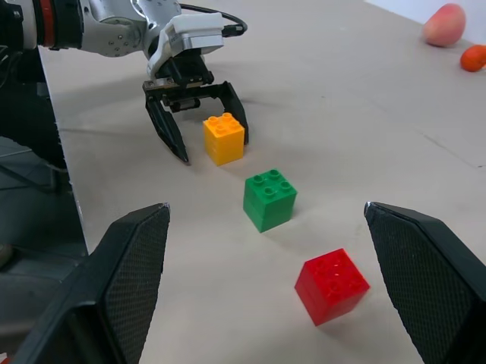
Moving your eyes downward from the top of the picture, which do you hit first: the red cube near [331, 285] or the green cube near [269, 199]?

the green cube

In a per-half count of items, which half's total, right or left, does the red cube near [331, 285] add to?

right

